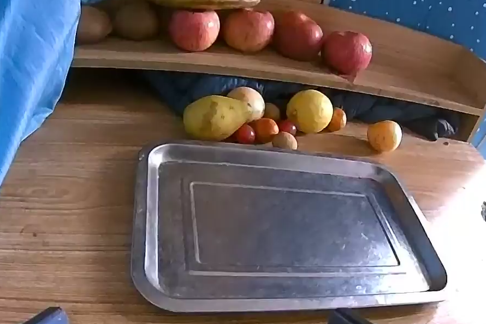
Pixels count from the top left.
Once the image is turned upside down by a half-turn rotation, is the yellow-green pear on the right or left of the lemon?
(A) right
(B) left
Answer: (A) right
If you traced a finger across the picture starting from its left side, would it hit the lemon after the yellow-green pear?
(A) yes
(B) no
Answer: (A) yes
